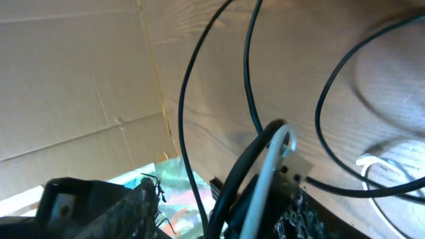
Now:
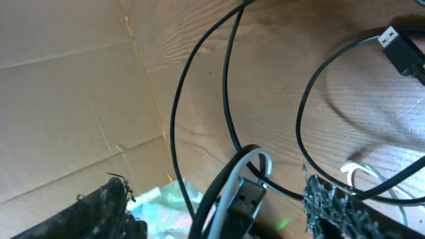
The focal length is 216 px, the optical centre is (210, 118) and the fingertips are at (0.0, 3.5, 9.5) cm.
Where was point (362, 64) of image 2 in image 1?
[405, 48]
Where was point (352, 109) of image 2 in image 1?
[381, 99]
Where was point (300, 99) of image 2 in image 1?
[323, 85]
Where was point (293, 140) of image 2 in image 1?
[305, 127]
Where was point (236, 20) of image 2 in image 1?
out of view
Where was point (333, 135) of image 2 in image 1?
[352, 125]
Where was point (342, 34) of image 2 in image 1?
[387, 11]
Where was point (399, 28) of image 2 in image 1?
out of view
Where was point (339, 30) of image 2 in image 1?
[385, 6]
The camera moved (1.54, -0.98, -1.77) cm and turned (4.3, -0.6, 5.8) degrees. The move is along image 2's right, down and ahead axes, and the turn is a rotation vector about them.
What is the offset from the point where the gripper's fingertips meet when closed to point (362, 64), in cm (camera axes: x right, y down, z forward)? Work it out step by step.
Match in image 1: (405, 48)
Lens distortion: small
Corrected for the turn = (405, 48) rotated by (-4.3, 0.6, -5.8) degrees = (397, 46)
Parallax in x = 397 - 362 = 35 px
Pixels from centre = 397 - 210 = 187 px
Depth = (focal length * move right - pixels from centre * move ahead) / parallax = (216 * 1.54 - 187 * (-1.77)) / 35 = (332.64 - (-330.99)) / 35 = 663.63 / 35 = 19.0 cm
Right of the camera ~ 13.6 cm
Down from the camera ~ -4.8 cm
From the fingertips = (right, down, depth) - fingertips = (13.6, -4.8, 19.0) - (0.0, 3.5, 9.5) = (13.6, -8.3, 9.5) cm
Between the fingers? no
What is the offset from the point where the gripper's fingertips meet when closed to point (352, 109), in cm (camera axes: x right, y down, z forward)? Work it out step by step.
Match in image 1: (381, 99)
Lens distortion: small
Corrected for the turn = (381, 99) rotated by (-4.3, 0.6, -5.8) degrees = (382, 98)
Parallax in x = 382 - 352 = 30 px
Pixels from centre = 382 - 210 = 172 px
Depth = (focal length * move right - pixels from centre * move ahead) / parallax = (216 * 1.54 - 172 * (-1.77)) / 30 = (332.64 - (-304.44)) / 30 = 637.08 / 30 = 21.2 cm
Right of the camera = (x - centre x) * depth / focal length = (352 - 210) * 21.2 / 216 = 13.9 cm
Down from the camera = (y - centre y) * depth / focal length = (109 - 118) * 21.2 / 216 = -0.9 cm
From the fingertips = (right, down, depth) - fingertips = (13.9, -0.9, 21.2) - (0.0, 3.5, 9.5) = (13.9, -4.4, 11.7) cm
Between the fingers? no
